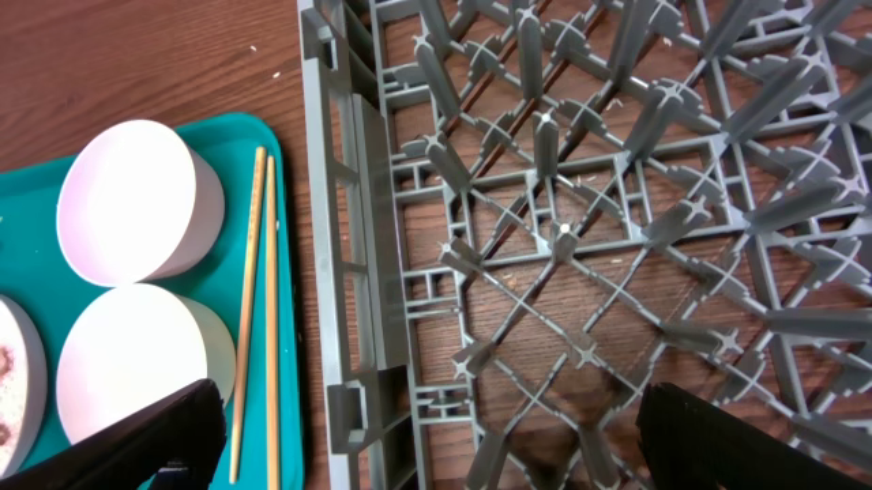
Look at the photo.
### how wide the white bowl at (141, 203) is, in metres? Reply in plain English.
The white bowl at (141, 203) measures 0.117 metres across.

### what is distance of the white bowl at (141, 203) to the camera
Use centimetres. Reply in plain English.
The white bowl at (141, 203) lies at roughly 34.0 centimetres from the camera.

